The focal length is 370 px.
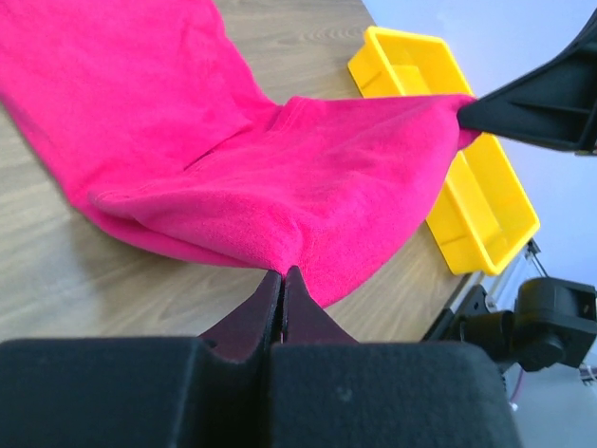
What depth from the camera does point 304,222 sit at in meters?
0.167

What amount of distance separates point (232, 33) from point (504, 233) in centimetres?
52.7

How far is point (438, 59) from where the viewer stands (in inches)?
25.98

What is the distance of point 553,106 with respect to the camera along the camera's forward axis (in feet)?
0.806

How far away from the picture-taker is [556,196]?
0.655 meters

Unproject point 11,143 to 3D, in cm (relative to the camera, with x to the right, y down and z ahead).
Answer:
(-19.5, -5.4, 25.1)

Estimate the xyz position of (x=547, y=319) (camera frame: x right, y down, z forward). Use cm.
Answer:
(25.0, 9.6, 36.8)

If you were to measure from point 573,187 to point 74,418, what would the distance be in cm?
78.5

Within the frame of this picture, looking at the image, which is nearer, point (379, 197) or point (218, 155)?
point (379, 197)

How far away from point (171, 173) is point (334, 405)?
297mm

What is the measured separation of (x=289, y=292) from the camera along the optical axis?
0.363 ft

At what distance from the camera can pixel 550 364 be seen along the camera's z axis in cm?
37.5

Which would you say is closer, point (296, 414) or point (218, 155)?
point (296, 414)

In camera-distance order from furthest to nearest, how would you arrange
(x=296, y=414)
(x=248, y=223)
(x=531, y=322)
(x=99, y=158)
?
(x=531, y=322), (x=99, y=158), (x=248, y=223), (x=296, y=414)

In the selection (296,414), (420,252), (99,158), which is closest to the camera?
(296,414)

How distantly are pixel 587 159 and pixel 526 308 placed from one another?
0.371 m

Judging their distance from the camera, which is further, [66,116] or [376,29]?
[376,29]

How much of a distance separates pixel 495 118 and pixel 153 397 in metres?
0.293

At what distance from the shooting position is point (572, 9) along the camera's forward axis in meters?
0.540

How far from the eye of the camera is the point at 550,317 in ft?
1.206

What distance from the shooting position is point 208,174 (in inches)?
11.67

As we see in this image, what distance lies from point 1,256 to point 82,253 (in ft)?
0.142

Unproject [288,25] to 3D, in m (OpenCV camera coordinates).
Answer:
(-0.014, -0.265, 0.496)
